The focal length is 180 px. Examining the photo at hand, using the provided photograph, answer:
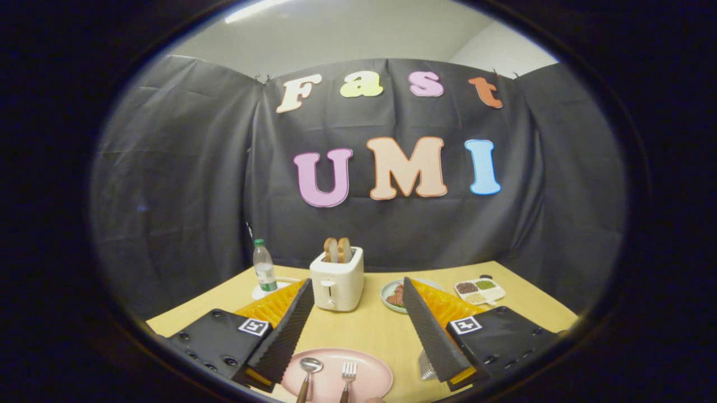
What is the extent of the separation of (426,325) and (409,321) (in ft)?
1.406

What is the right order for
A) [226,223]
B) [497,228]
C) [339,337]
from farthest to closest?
[226,223] → [497,228] → [339,337]

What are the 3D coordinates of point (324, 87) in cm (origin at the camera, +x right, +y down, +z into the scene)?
(-21.6, -79.1, 80.0)

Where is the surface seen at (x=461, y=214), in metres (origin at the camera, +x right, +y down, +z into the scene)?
(0.448, 0.030, 0.747)

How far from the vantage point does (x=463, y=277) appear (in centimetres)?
59.9

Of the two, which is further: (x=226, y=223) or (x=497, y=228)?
(x=226, y=223)

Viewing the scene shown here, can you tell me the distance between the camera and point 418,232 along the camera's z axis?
30.89 inches

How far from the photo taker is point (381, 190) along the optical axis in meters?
0.797

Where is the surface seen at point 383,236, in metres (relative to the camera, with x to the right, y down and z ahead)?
(0.095, 0.142, 0.809)

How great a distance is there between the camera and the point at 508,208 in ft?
2.270

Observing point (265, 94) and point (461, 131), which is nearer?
point (461, 131)

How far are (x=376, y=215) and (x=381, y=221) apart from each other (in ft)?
0.126

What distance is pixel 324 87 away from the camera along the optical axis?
80.0 centimetres

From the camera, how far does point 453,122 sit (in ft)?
2.354

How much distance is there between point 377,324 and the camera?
390 mm

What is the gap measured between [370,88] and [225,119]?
86.2 cm

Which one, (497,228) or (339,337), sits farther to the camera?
(497,228)

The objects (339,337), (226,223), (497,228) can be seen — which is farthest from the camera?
(226,223)

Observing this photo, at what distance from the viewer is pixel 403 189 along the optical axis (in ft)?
2.565

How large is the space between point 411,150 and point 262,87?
115.7cm

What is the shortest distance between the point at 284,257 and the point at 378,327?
0.692 meters

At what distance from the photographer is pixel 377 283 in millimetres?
629

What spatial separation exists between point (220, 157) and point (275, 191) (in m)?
0.420
